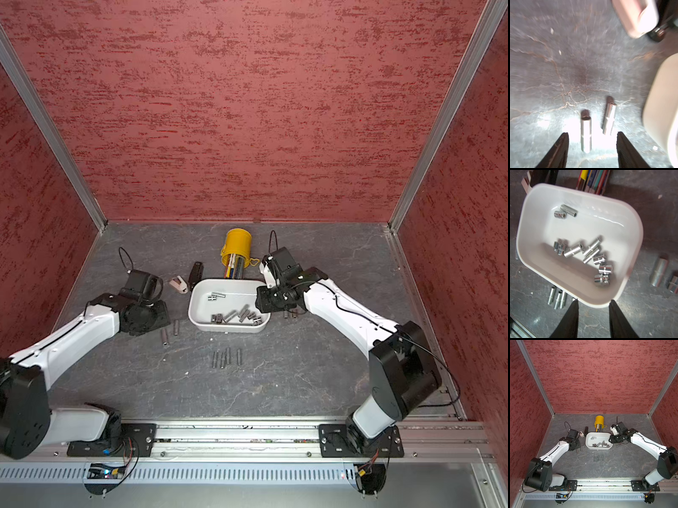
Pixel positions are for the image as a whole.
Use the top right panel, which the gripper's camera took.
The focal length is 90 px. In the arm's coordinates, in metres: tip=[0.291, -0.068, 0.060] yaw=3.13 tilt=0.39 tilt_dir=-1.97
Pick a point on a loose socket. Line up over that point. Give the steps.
Loose socket: pixel (586, 131)
Spot straight below the gripper: (586, 112)
Offset right in the picture ≈ -0.004 m
Offset up in the picture ≈ -0.021 m
Picture right, in the arm's axes = (cos(yaw), sin(yaw)) = (cos(3.13), sin(3.13)) = (-1.000, 0.012)
Picture up, in the arm's axes = (-sin(yaw), cos(yaw)) = (-0.012, -1.000)
Move = offset right × picture right + offset up × picture up = -0.004 × (-1.000, 0.012) + (-0.021) × (-0.012, -1.000) = (0.004, 0.021) m
Goal = tip + move = (0.291, -0.068) + (0.004, 0.021) = (0.295, -0.047) m
Length of the move = √(0.004² + 0.021²) = 0.021 m
Lined up already (within 0.02 m)? 0.021 ≥ 0.02, so no
